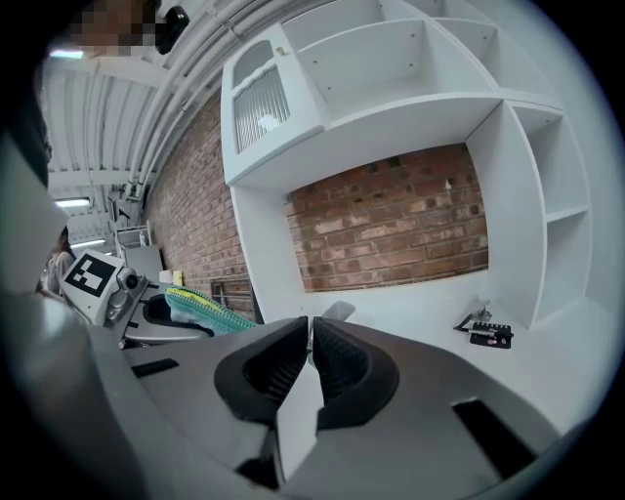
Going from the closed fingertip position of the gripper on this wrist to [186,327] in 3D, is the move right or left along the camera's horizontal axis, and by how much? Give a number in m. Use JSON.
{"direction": "left", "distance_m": 0.134}

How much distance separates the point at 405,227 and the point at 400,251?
93 mm

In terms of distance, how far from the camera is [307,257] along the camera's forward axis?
2.194 feet

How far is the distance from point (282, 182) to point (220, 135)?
87.8cm

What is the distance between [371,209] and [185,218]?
1561mm

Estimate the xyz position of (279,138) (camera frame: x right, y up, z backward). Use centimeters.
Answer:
(-7.0, 23.5, -27.5)

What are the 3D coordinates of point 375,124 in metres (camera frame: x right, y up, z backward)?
(0.133, 0.254, -0.243)

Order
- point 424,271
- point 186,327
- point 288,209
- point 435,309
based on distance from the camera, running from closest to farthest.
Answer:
point 186,327
point 435,309
point 424,271
point 288,209

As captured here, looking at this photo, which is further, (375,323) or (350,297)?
(350,297)

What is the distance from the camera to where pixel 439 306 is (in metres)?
0.371

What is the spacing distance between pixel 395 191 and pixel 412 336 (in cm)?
47.1

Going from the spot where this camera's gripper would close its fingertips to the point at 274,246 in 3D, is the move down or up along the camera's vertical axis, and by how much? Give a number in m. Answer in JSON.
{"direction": "up", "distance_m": 0.052}

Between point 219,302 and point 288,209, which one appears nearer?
point 288,209

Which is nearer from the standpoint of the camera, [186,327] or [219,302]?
[186,327]

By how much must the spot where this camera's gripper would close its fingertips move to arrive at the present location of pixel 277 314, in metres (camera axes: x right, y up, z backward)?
(-0.103, -0.170, -0.340)

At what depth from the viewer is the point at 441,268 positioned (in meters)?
0.447

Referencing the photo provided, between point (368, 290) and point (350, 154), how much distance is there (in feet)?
1.457

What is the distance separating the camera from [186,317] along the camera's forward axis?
125 mm

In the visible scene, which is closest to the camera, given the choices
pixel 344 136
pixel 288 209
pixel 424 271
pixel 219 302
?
pixel 344 136

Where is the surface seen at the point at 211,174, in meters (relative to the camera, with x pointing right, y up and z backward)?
(-0.726, 0.521, -0.886)

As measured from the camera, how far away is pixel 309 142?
28.0 centimetres

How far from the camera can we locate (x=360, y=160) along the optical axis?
1.366ft

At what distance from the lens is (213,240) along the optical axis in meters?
0.965

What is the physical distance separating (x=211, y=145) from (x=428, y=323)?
1559 mm

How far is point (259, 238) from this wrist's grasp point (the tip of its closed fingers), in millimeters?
381

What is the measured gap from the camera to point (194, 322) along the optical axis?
0.426 ft

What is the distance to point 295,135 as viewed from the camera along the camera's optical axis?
0.851 feet
